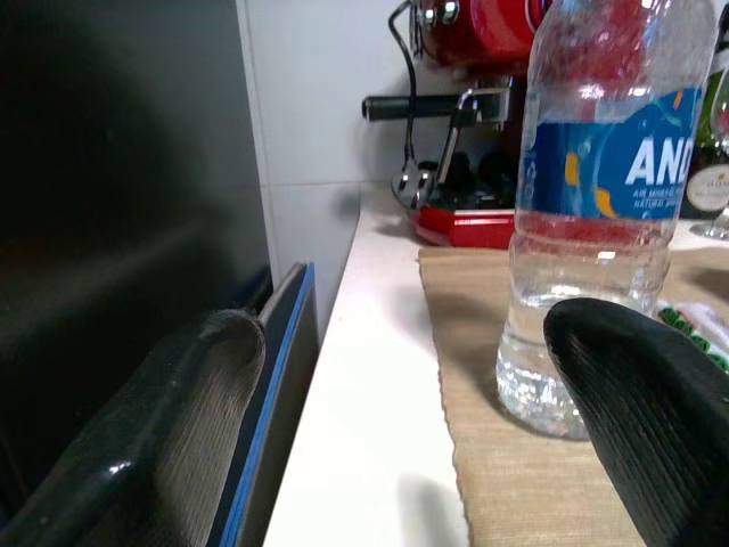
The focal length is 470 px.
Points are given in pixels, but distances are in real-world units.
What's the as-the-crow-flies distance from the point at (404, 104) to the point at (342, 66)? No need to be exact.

16 cm.

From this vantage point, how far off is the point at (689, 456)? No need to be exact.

6 cm.

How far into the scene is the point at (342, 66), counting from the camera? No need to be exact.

62 cm.

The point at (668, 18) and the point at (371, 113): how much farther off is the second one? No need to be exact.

36 cm.

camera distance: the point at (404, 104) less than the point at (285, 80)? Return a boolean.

True

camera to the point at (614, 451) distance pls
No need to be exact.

8 cm.

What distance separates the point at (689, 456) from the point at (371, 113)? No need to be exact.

49 cm.

